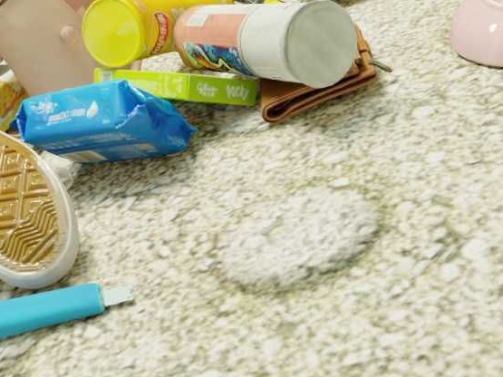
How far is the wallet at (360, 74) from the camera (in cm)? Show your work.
Opposite edges: (261, 112), (371, 52)
Real size ~ 11.6 cm
Size in pixels = sqrt((371 - 261)**2 + (112 - 52)**2) = 125 px
Focal length ~ 830 px
Depth = focal length * real size / size in pixels = 830 * 11.6 / 125 = 77.0 cm
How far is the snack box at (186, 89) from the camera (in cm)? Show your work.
Opposite edges: (94, 79), (257, 92)
Real size ~ 16.1 cm
Size in pixels = sqrt((257 - 94)**2 + (92 - 79)**2) = 164 px
Depth = focal length * real size / size in pixels = 830 * 16.1 / 164 = 81.5 cm
